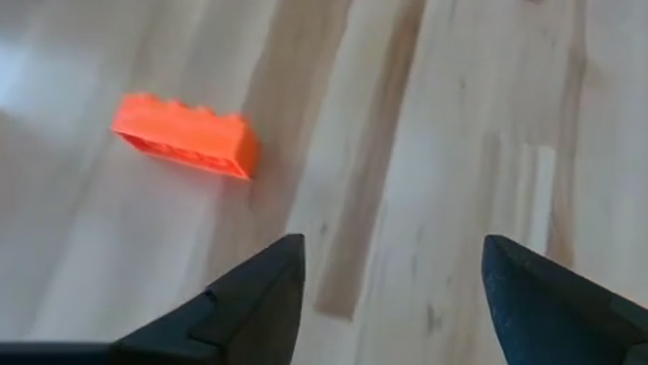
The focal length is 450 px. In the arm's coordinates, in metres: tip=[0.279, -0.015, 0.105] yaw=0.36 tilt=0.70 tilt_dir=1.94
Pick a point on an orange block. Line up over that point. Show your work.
Orange block: pixel (184, 135)
Where the gripper would land: (384, 301)
Error right in the picture: about -0.095 m
Error up in the picture: about 0.073 m
Picture right, in the arm's axes = (cos(yaw), sin(yaw)) = (cos(0.36), sin(0.36)) = (0.936, 0.352)
Picture up, in the arm's axes = (-sin(yaw), cos(yaw)) = (-0.352, 0.936)
Move = error right * picture right + error up * picture up = -0.095 * (0.936, 0.352) + 0.073 * (-0.352, 0.936) = (-0.115, 0.035) m
New position = tip + move = (0.279, -0.015) + (-0.115, 0.035) = (0.164, 0.020) m
Distance to move = sqrt((-0.115)^2 + 0.035^2) = 0.120 m
Lined up already (within 0.02 m)? 0.120 >= 0.02, so no
